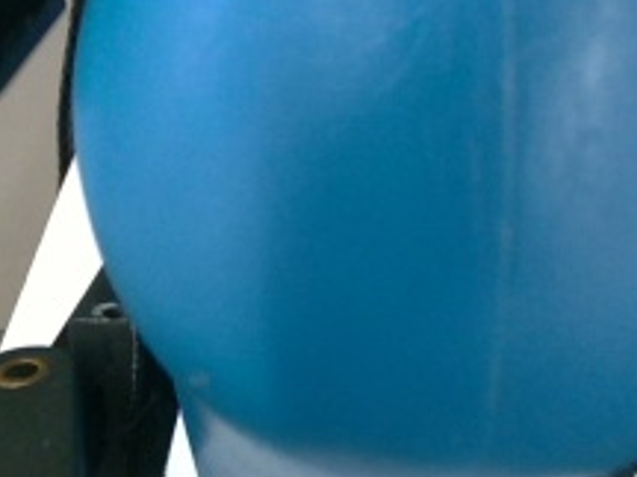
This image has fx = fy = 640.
Q1. How far is pixel (588, 186) located from pixel (131, 42) (m)? A rough figure will do. Reply in plain English.
A1. In the real scene, pixel (588, 186) and pixel (131, 42) are separated by 0.04 m, point to point.

Q2. How far is pixel (376, 95) located from pixel (603, 440) (m)? A rough figure will do. Reply in plain English.
A2. In the real scene, pixel (376, 95) and pixel (603, 440) are separated by 0.04 m, point to point.

Q3. How far is pixel (325, 131) located from pixel (10, 195) (m)? A rough figure will do. Reply in plain English.
A3. In the real scene, pixel (325, 131) and pixel (10, 195) are separated by 1.21 m, point to point.

Q4. Need depth of pixel (603, 440) from the camera. (in m) A rough figure will do. Reply in plain English.
A4. In camera coordinates, pixel (603, 440) has a depth of 0.06 m.

Q5. For this image, determine the depth of pixel (246, 328). (in m) A rough figure will do. Reply in plain English.
A5. The estimated depth of pixel (246, 328) from the camera is 0.05 m.

Q6. What distance separates pixel (588, 186) from the camera (m)? A rough figure will do. Reply in plain English.
A6. As far as I can tell, pixel (588, 186) is 0.05 m from the camera.

Q7. Would you say pixel (10, 195) is behind pixel (325, 131), depth-wise, from the camera's view? True or false?
A7. true

Q8. So how far away from us is pixel (131, 42) in this picture (m)? A rough figure will do. Reply in plain English.
A8. The z-distance from the camera to pixel (131, 42) is 0.05 m.

